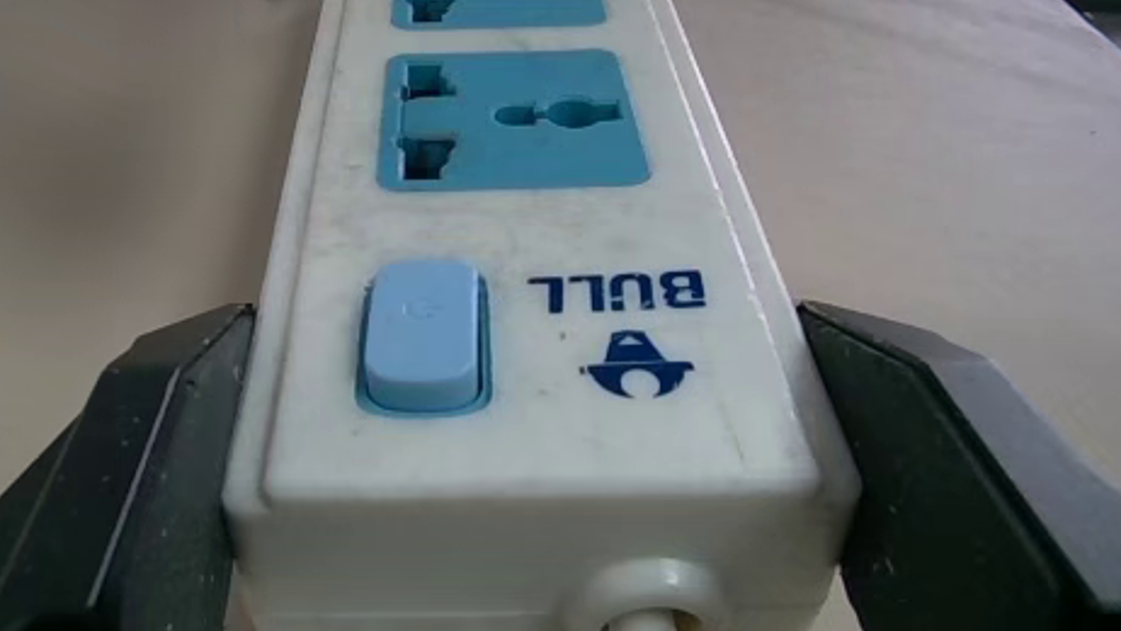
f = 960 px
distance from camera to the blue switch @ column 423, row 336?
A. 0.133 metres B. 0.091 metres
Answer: B. 0.091 metres
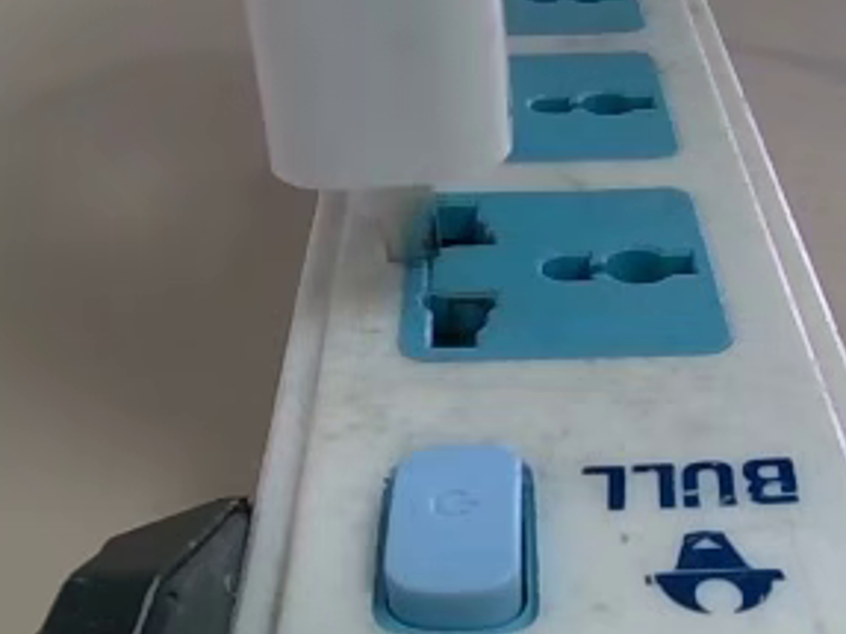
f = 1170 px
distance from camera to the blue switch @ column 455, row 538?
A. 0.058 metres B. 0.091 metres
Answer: B. 0.091 metres
